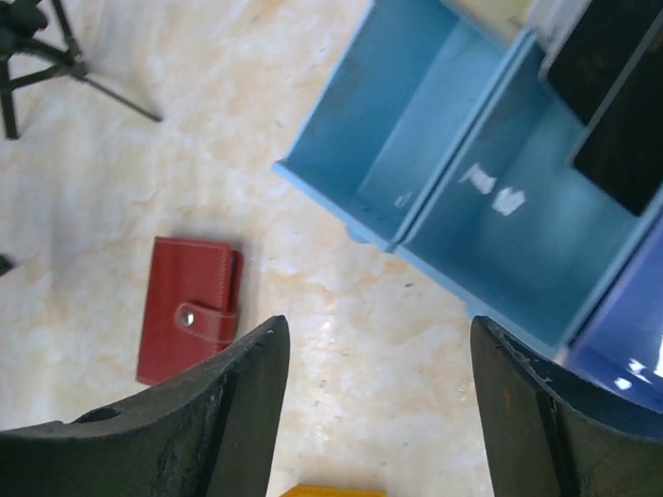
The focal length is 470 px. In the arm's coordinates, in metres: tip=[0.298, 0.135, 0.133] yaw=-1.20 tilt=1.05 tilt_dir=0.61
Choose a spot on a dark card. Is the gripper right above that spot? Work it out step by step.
Dark card: at (607, 34)
Going straight down, the gripper lands at: (463, 323)
Error right in the image: about 0.075 m
Error up in the image: about 0.106 m
Image right, in the arm's axes = (cos(yaw), sin(yaw)) = (cos(-1.20), sin(-1.20)) = (0.362, -0.932)
Image up, in the arm's axes = (-sin(yaw), cos(yaw)) = (0.932, 0.362)
Move = error right * image right + error up * image up = 0.075 * (0.362, -0.932) + 0.106 * (0.932, 0.362) = (0.126, -0.032) m
Goal = tip + move = (0.298, 0.135) + (0.126, -0.032) = (0.424, 0.103) m
Length of the move = sqrt(0.126^2 + (-0.032)^2) = 0.130 m
Lined up (within 0.02 m)? 0.130 >= 0.02, so no
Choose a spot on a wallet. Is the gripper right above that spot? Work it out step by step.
Wallet: at (194, 270)
Going straight down, the gripper lands at: (463, 323)
Error right in the image: about -0.178 m
Error up in the image: about 0.035 m
Image right, in the arm's axes = (cos(yaw), sin(yaw)) = (cos(-1.20), sin(-1.20)) = (0.362, -0.932)
Image up, in the arm's axes = (-sin(yaw), cos(yaw)) = (0.932, 0.362)
Move = error right * image right + error up * image up = -0.178 * (0.362, -0.932) + 0.035 * (0.932, 0.362) = (-0.032, 0.179) m
Goal = tip + move = (0.298, 0.135) + (-0.032, 0.179) = (0.266, 0.314) m
Length of the move = sqrt((-0.032)^2 + 0.179^2) = 0.182 m
Lined up (within 0.02 m)? 0.182 >= 0.02, so no
